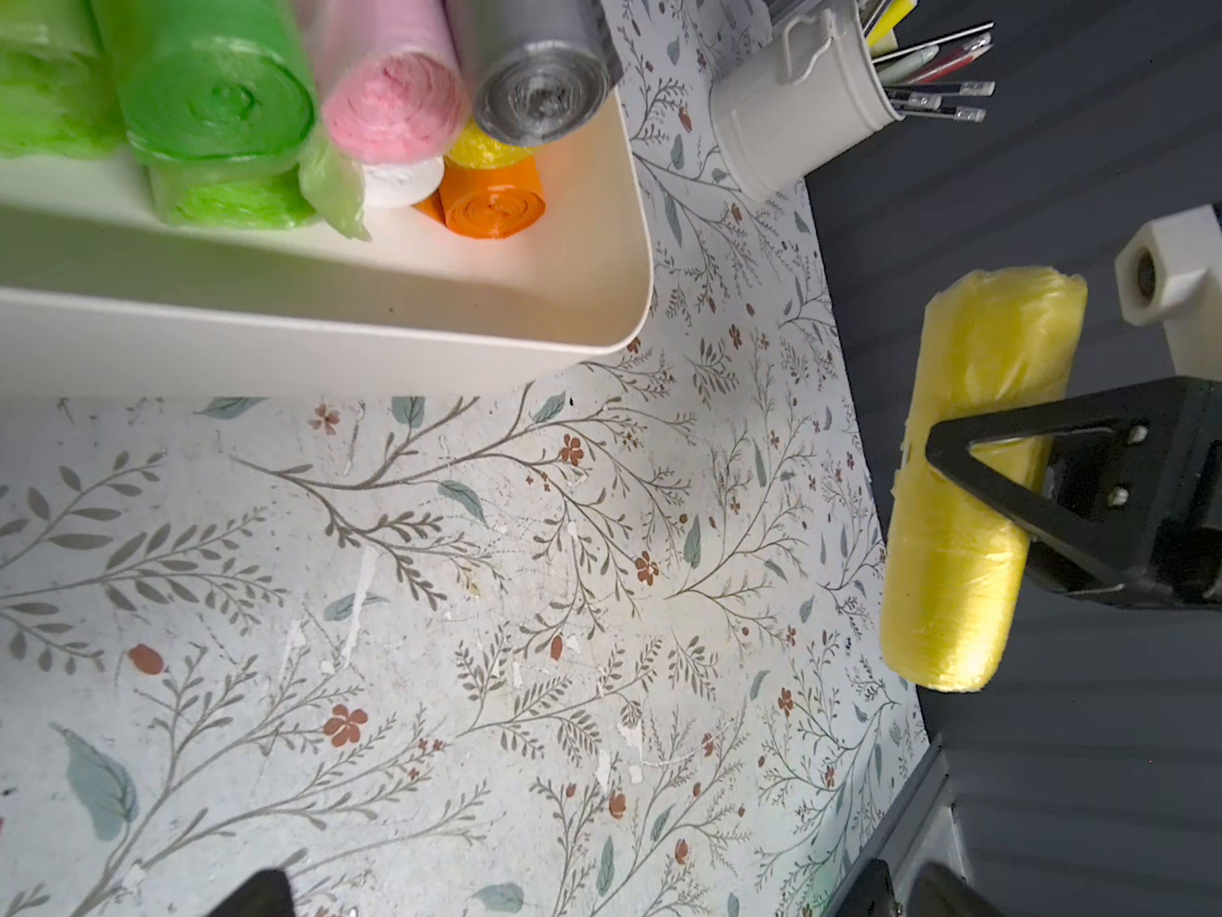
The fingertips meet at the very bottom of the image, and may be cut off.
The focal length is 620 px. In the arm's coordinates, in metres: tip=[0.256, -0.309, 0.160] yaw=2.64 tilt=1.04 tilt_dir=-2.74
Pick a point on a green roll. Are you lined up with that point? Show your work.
Green roll: at (210, 71)
Where the gripper would land, going straight down: (256, 817)
Error right in the picture ≈ -0.057 m
Error up in the picture ≈ 0.157 m
Picture right, in the arm's axes = (cos(yaw), sin(yaw)) = (cos(2.64), sin(2.64)) = (-0.877, 0.481)
Picture up, in the arm's axes = (-sin(yaw), cos(yaw)) = (-0.481, -0.877)
Move = error right × picture right + error up × picture up = -0.057 × (-0.877, 0.481) + 0.157 × (-0.481, -0.877) = (-0.026, -0.165) m
Target = tip + move = (0.256, -0.309) + (-0.026, -0.165) = (0.230, -0.474) m
Distance to move = √((-0.026)² + (-0.165)²) = 0.167 m
Lined up (within 0.02 m)? 0.167 ≥ 0.02, so no
